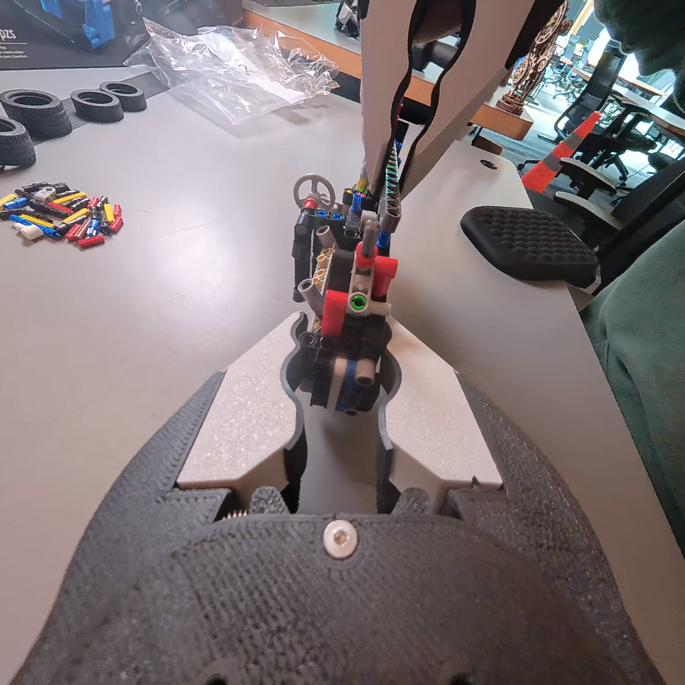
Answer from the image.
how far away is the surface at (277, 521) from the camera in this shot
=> It's roughly 5.3 cm from the lens.
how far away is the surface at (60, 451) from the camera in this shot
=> It's roughly 13.7 cm from the lens.
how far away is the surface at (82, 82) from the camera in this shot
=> It's roughly 35.0 cm from the lens.
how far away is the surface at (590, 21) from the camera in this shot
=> It's roughly 385.8 cm from the lens.
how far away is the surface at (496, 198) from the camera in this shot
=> It's roughly 45.5 cm from the lens.
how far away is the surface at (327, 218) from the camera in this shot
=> It's roughly 14.3 cm from the lens.
